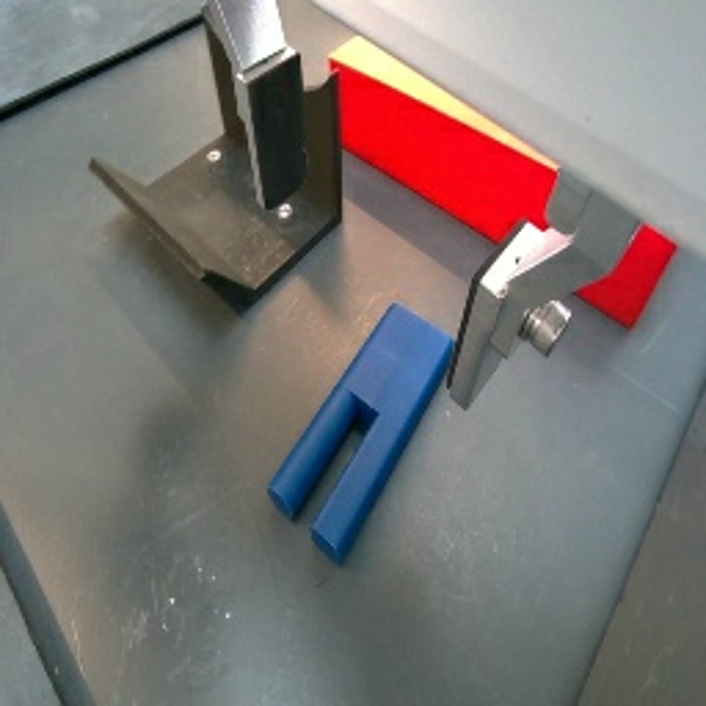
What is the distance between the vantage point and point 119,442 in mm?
211

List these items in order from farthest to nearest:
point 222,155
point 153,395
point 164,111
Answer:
point 164,111 > point 222,155 > point 153,395

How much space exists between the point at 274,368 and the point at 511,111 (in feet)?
0.583

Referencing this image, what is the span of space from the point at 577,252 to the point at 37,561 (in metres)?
0.221

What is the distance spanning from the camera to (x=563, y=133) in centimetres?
6.4

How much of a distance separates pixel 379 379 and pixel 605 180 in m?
0.149

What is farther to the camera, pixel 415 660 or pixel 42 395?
pixel 42 395

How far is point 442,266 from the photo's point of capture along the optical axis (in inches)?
10.46

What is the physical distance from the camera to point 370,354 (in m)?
0.215

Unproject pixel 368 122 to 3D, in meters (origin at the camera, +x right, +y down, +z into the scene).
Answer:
(0.017, -0.122, 0.302)

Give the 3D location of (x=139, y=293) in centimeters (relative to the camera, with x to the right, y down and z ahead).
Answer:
(-12.5, -2.7, 26.1)

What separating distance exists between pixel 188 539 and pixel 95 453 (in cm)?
6.3

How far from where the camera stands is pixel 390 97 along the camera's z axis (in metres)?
0.279

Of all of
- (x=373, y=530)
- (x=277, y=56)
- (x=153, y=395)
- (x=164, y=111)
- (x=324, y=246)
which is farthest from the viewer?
(x=164, y=111)

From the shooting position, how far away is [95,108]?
372 mm

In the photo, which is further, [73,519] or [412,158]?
[412,158]

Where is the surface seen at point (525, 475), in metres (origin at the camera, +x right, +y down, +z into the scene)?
(0.083, 0.042, 0.197)

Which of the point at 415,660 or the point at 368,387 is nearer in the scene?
the point at 415,660

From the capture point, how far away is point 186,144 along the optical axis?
1.117 ft

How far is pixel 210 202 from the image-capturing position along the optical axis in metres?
0.291

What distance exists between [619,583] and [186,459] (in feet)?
0.634

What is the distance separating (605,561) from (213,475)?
0.173 metres

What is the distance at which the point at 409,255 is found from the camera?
27.1 centimetres
